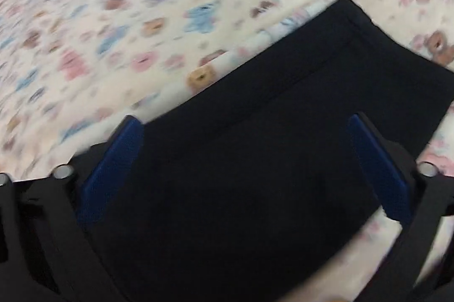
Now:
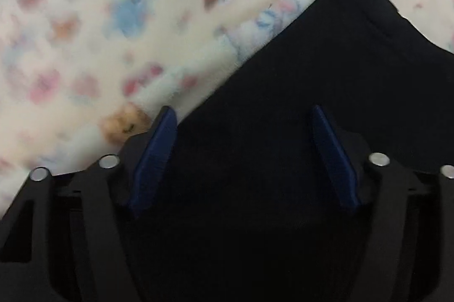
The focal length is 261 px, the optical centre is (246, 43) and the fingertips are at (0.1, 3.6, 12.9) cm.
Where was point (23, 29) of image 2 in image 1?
[114, 25]
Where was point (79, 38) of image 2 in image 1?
[166, 33]
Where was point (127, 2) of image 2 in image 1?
[200, 11]
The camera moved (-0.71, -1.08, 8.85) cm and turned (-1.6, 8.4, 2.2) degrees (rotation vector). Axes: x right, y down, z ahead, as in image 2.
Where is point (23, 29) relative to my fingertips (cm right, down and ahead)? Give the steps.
Same point in image 1: (114, 25)
Lens distortion: too large to triangulate
Depth by eye ≈ 15.6 cm
Right of the camera ≈ -18.4 cm
Down from the camera ≈ -1.1 cm
Offset = (right, down, depth) − fingertips = (-18.4, -1.1, 15.6) − (0.1, 3.6, 12.9) = (-18.5, -4.7, 2.7) cm
Is that point where the fingertips would close? no
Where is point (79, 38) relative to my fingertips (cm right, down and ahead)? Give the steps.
Same point in image 1: (166, 33)
Lens distortion: too large to triangulate
Depth by eye ≈ 13.8 cm
Right of the camera ≈ -10.4 cm
Down from the camera ≈ -0.3 cm
Offset = (right, down, depth) − fingertips = (-10.4, -0.3, 13.8) − (0.1, 3.6, 12.9) = (-10.5, -3.9, 0.9) cm
Is that point where the fingertips would close? no
